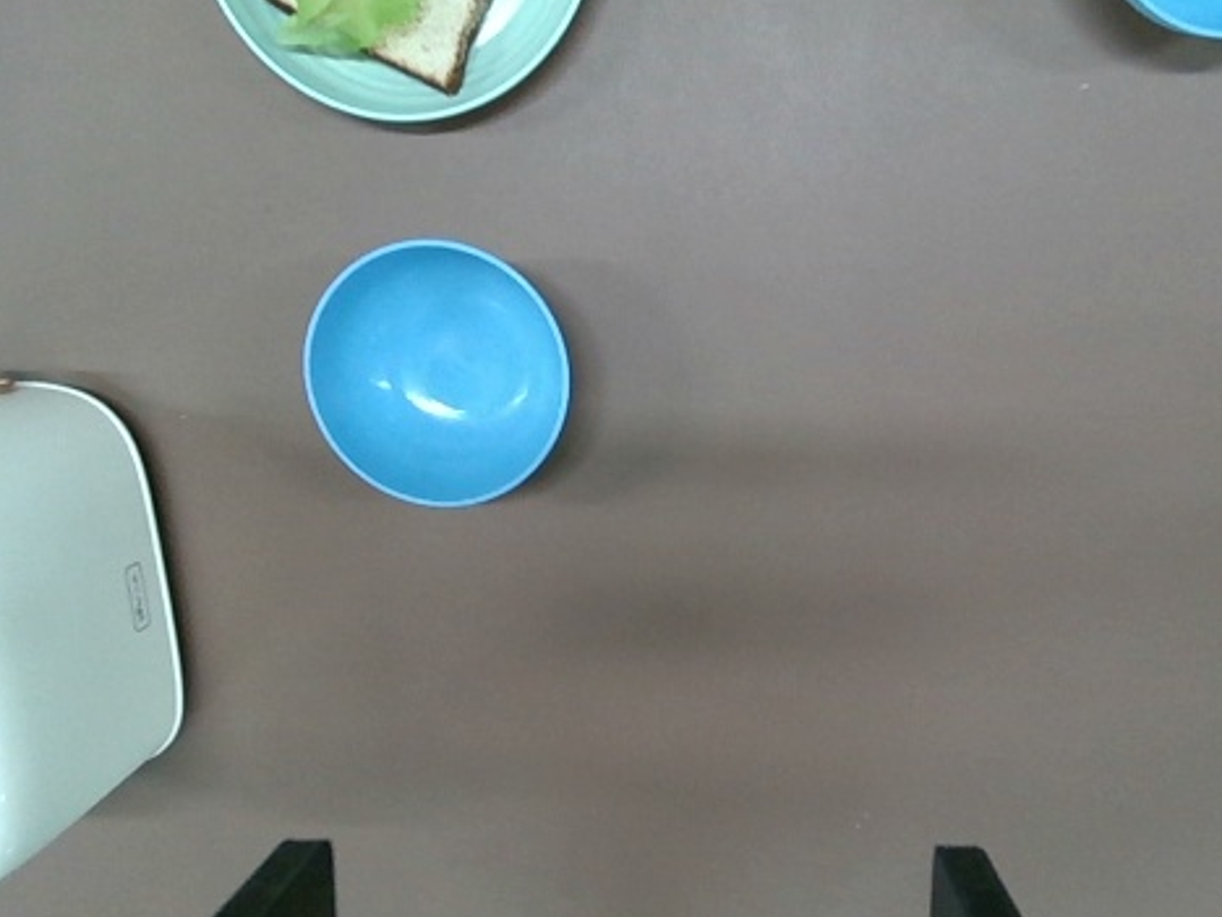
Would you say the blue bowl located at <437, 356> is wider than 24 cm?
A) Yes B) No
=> B) No
